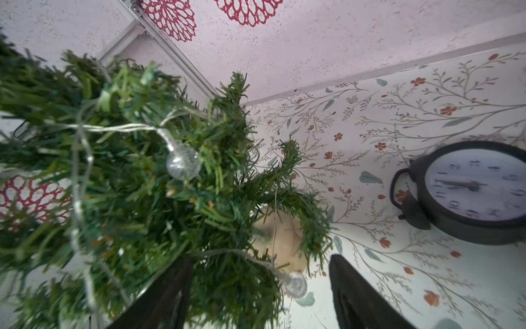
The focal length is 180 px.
**would 11cm of forward travel leave the gripper short of the black alarm clock at (473, 191)
(Y/N)**
N

**teleop check: sideways distance from claw to the black alarm clock at (473, 191) (centimeters)? Positive means right.**
20.3

